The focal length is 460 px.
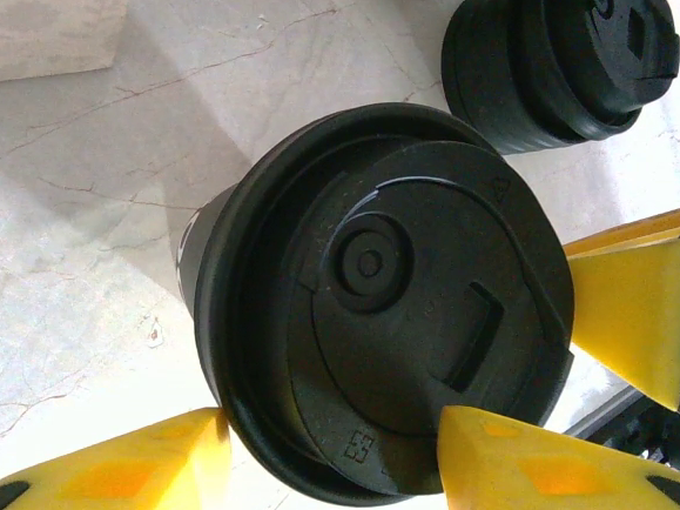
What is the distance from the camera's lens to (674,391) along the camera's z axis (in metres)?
0.093

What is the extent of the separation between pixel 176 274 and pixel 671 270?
0.159 m

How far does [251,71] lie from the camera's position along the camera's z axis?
0.191 m

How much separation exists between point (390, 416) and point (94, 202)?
136 mm

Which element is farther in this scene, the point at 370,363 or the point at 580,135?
the point at 580,135

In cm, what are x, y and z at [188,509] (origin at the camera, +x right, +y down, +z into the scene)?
(-2.3, 3.9, 6.9)

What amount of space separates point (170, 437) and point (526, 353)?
7.3 centimetres

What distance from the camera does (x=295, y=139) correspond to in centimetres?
8.6

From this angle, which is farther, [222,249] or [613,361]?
[613,361]

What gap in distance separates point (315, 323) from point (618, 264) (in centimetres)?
7.0

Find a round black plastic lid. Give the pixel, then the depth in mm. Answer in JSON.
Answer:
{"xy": [383, 304], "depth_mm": 86}

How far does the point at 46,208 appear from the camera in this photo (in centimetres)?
15.8

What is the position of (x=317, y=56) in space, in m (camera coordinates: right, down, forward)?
(-0.010, -0.088, 0.205)

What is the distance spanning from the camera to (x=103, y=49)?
0.145 metres

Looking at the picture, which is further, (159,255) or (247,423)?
(159,255)

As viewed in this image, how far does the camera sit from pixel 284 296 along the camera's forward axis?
7.7 cm

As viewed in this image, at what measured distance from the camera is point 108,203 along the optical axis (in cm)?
16.8

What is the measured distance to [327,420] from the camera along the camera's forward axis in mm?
81
